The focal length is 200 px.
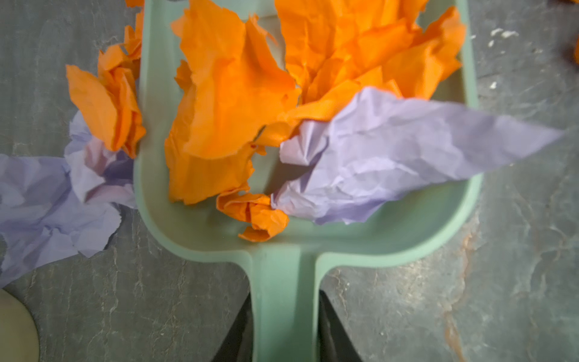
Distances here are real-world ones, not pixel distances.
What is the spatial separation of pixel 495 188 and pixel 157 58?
194 millimetres

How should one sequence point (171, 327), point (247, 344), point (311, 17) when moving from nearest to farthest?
point (247, 344) < point (311, 17) < point (171, 327)

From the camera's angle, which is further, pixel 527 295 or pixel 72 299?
pixel 72 299

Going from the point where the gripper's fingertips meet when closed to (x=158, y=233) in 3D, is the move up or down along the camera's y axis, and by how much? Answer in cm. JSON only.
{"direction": "up", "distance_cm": 3.1}

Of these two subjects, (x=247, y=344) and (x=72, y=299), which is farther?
(x=72, y=299)

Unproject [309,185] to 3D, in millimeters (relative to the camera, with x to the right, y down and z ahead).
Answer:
(8, 1, 77)

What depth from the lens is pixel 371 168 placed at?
0.07 metres

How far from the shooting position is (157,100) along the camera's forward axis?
0.347 feet

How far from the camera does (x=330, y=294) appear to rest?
0.13 m

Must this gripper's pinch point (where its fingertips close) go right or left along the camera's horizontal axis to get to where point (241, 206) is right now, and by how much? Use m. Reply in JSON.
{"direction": "left", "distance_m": 0.020}

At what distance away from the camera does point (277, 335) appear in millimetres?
71

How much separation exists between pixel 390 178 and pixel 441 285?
0.284 feet

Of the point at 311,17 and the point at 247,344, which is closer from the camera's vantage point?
the point at 247,344

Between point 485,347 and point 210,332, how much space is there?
6.53 inches

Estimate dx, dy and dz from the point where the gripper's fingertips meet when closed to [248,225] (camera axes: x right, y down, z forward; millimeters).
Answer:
(-21, -30, 16)

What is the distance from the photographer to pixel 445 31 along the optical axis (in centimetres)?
6.7

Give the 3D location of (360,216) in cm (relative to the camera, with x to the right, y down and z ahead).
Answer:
(3.1, 1.3, 8.4)

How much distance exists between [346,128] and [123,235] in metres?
0.18

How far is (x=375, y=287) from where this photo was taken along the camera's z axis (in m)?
0.12

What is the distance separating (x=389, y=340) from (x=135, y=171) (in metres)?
0.16

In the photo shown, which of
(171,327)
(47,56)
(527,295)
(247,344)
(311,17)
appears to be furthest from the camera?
(47,56)

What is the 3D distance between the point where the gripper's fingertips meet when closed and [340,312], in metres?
0.05

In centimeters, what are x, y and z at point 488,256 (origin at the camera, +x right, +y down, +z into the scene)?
(11.1, 3.7, 11.1)

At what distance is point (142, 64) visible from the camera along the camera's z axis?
0.334ft

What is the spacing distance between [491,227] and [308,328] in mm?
115

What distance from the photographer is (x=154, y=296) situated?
0.489 ft

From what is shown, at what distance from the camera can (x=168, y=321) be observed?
147 mm
